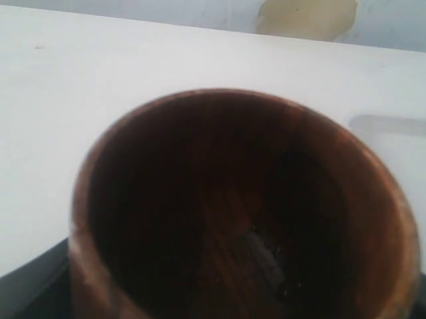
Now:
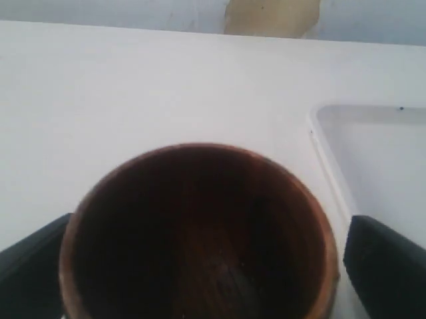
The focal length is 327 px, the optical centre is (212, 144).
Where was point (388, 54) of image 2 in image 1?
[423, 64]
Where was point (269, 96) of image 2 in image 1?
[299, 102]
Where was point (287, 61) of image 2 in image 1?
[319, 66]
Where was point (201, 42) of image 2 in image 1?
[232, 42]
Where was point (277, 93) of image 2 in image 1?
[307, 99]
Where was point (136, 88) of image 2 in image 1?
[168, 86]
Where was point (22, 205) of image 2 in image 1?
[61, 198]
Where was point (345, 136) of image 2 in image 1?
[374, 150]
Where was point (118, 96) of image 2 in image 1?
[151, 93]
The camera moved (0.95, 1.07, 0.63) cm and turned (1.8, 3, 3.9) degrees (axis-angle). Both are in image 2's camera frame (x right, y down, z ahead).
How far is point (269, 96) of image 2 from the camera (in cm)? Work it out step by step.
In image 1: (299, 102)
Lens distortion: small
Corrected for the turn = (299, 102) rotated by (-1.8, -3, -3.9) degrees = (278, 108)
Disparity in y = 108 - 96 = 12 px
Pixels from centre = 108 - 144 = -36 px
Depth = (focal length * move down - pixels from centre * move ahead) / disparity = (327 * 1.07 - (-36) * 0.63) / 12 = (349.89 - (-22.68)) / 12 = 372.57 / 12 = 31.0 cm
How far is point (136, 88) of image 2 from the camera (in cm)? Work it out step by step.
In image 1: (168, 86)
Lens distortion: small
Corrected for the turn = (168, 86) rotated by (-1.8, -3, -3.9) degrees = (147, 100)
Disparity in y = 100 - 88 = 12 px
Pixels from centre = 100 - 144 = -44 px
Depth = (focal length * move down - pixels from centre * move ahead) / disparity = (327 * 1.07 - (-44) * 0.63) / 12 = (349.89 - (-27.72)) / 12 = 377.61 / 12 = 31.5 cm
